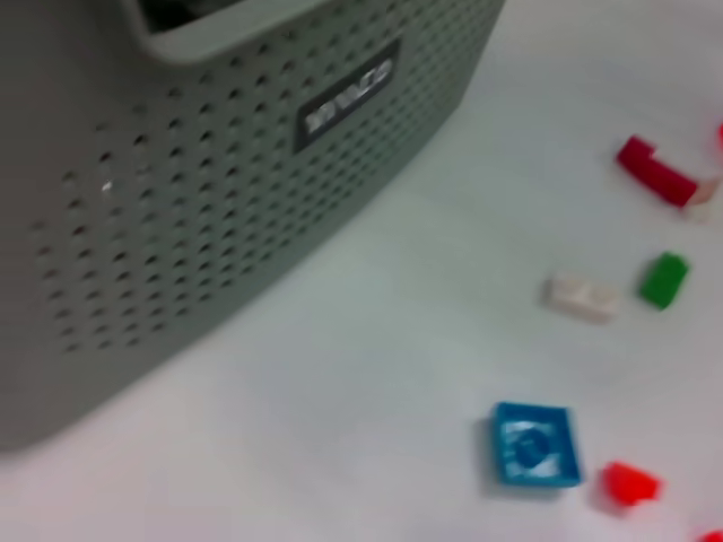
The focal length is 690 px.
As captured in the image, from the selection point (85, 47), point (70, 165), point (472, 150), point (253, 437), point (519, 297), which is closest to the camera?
point (85, 47)

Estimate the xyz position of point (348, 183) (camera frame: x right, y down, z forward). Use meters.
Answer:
(-0.003, -0.040, 0.298)

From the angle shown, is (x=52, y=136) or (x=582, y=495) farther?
(x=582, y=495)

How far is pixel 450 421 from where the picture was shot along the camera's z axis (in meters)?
0.293

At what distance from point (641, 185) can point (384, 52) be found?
0.756 ft

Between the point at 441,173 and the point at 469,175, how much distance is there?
0.055 feet

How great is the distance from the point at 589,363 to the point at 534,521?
0.279 feet

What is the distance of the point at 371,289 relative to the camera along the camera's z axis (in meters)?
0.325

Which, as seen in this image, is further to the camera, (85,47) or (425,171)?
(425,171)

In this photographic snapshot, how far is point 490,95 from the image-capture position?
432mm

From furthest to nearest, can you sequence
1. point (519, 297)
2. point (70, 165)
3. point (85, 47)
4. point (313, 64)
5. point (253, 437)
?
point (519, 297), point (253, 437), point (313, 64), point (70, 165), point (85, 47)

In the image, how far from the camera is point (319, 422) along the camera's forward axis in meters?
0.281

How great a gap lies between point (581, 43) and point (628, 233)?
0.174m

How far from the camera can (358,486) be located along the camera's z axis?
269 millimetres

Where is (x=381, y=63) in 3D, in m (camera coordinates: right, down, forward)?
(0.010, -0.076, 0.248)

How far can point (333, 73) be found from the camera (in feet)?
0.735

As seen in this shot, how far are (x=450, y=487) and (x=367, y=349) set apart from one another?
0.222 ft

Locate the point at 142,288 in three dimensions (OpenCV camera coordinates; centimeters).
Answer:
(-6.7, 0.4, 21.9)

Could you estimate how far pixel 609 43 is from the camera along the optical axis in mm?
496

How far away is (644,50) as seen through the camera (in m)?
0.501

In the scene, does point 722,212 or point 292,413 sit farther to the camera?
point 722,212

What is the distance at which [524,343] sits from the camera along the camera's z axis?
32.5cm

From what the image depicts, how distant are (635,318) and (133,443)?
0.244 meters
